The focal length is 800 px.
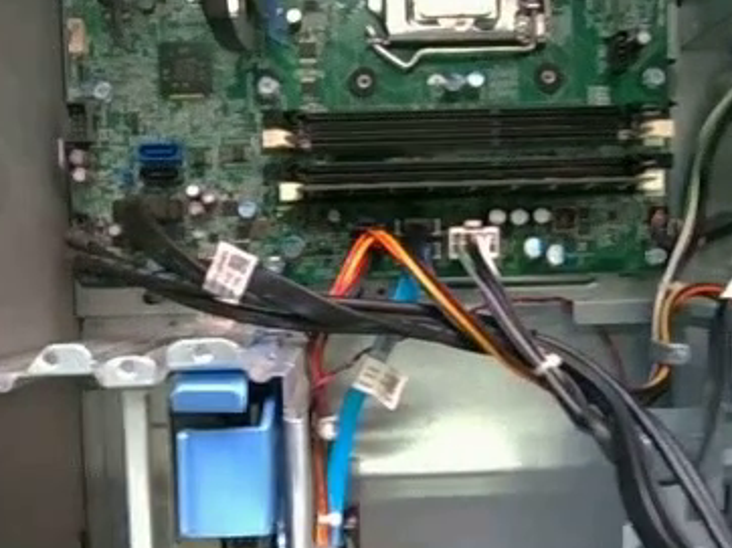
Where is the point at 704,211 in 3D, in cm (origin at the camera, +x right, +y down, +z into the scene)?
(13.8, -2.5, 32.8)

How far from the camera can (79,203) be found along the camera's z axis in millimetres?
322

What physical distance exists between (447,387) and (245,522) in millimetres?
171

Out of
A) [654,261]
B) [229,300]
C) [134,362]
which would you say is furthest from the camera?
[654,261]

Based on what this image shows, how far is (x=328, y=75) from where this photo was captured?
0.327 metres

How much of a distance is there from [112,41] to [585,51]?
0.190m

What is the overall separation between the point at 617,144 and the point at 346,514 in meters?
0.188

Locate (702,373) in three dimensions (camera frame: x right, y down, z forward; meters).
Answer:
(0.126, 0.037, 0.298)

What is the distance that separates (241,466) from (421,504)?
175 mm

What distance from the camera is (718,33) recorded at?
12.61 inches

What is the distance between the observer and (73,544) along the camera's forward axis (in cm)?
31.3

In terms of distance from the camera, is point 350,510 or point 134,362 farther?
point 350,510

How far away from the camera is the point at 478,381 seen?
0.347 metres

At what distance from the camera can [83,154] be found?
318 millimetres

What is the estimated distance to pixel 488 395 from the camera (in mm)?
347

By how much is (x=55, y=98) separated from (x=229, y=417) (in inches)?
7.24

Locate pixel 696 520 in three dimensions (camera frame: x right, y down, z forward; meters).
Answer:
(0.102, 0.076, 0.242)

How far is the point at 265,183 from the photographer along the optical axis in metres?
0.325

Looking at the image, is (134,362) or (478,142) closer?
(134,362)

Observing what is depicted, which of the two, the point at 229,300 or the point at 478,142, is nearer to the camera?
the point at 229,300

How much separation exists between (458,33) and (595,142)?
0.230 ft

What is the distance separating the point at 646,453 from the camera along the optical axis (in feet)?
0.818

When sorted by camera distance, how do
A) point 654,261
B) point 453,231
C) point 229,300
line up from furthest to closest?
point 654,261 → point 453,231 → point 229,300
